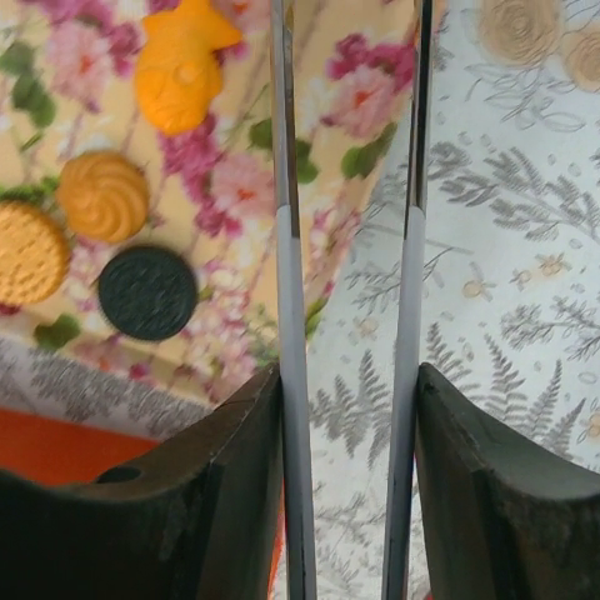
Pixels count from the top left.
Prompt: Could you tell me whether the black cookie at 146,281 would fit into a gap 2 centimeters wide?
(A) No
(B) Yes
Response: A

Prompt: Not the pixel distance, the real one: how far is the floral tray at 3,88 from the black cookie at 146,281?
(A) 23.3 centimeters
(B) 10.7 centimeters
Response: B

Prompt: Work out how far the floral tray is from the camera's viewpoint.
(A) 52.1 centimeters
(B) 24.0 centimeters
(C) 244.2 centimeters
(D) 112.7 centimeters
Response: B

